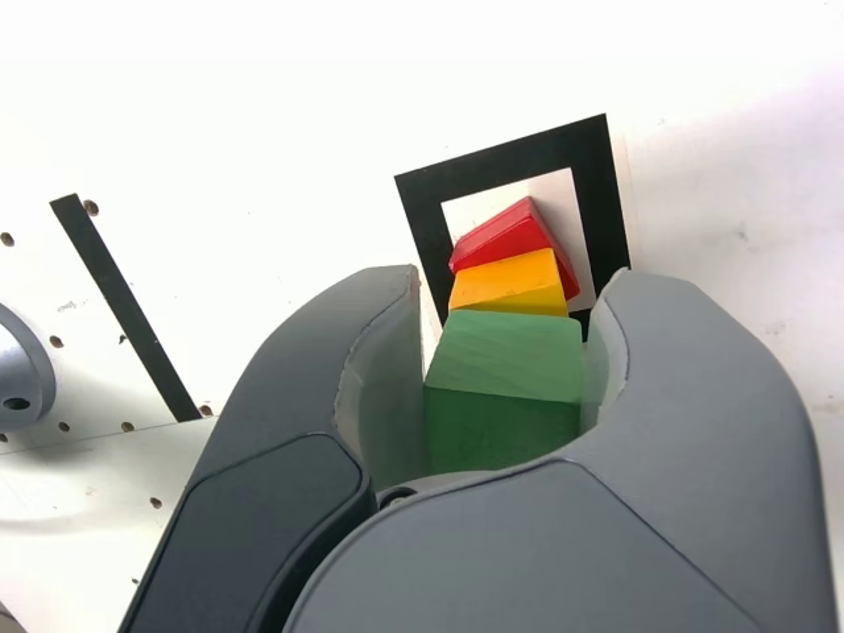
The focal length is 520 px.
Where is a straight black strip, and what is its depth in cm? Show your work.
Position in the image: (69, 210)
Opposite edges: (62, 198), (189, 419)
Apparent size = √((189 - 62)² + (419 - 198)²) = 255 px
Real size ≈ 14.8 cm
Depth = focal length · real size / apparent size = 520 · 14.8 / 255 = 30.2 cm
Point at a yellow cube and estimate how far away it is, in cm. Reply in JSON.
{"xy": [522, 284], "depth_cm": 18.3}
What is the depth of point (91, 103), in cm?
25.5
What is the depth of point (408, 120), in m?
0.23
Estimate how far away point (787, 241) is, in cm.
22.8
